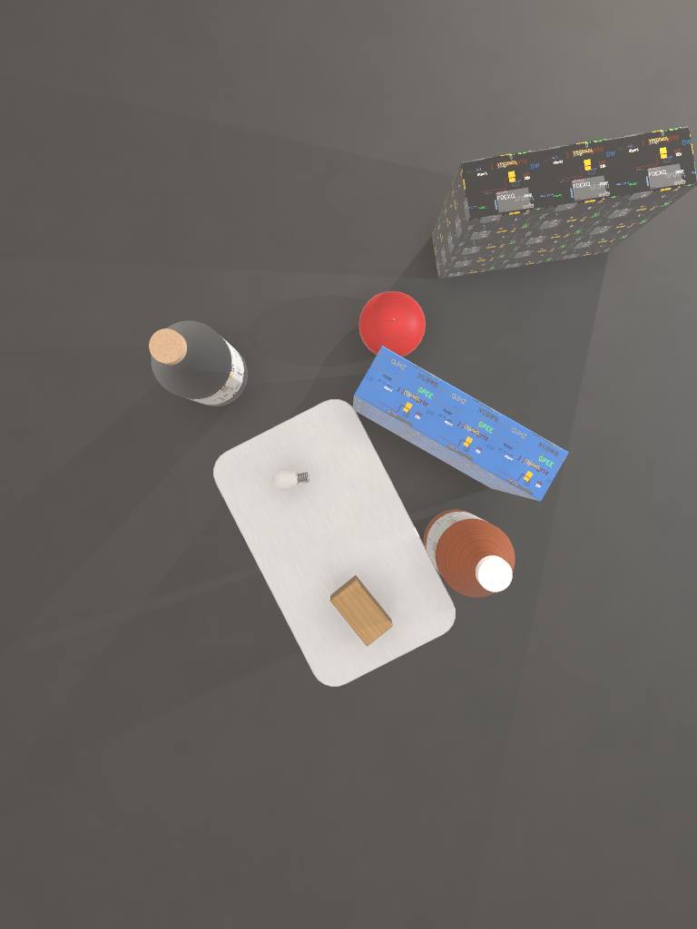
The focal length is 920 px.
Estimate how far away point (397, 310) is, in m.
1.031
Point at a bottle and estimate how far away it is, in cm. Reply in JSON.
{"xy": [469, 552], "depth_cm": 87.1}
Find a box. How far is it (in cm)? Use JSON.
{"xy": [559, 200], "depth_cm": 81.9}
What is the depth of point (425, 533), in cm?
109.5
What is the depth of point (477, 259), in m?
1.016
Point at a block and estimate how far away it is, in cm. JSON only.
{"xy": [361, 611], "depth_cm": 90.1}
